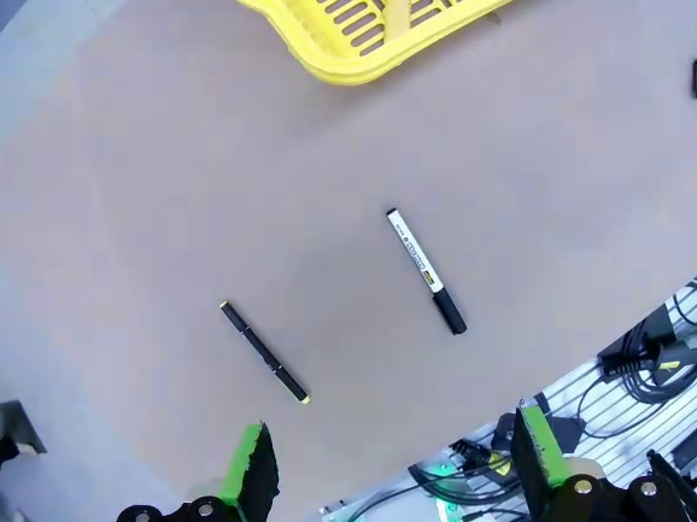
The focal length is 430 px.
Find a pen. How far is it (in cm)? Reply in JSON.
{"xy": [443, 301], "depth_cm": 41.2}
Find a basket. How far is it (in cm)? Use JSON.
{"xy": [333, 36], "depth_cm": 33.5}
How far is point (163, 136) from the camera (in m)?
0.366
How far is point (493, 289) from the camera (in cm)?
41.9
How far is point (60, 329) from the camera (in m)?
0.427
